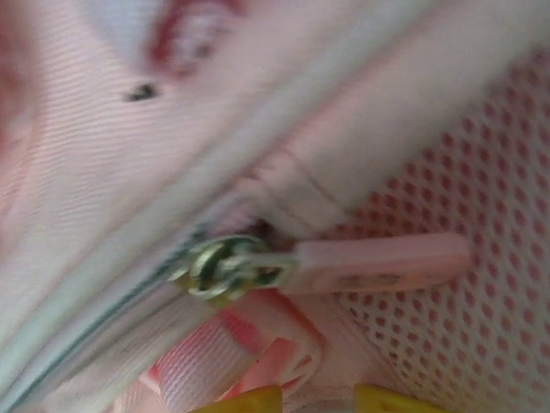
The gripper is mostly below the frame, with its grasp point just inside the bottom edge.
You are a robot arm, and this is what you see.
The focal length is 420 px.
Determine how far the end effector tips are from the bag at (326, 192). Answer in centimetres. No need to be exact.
5
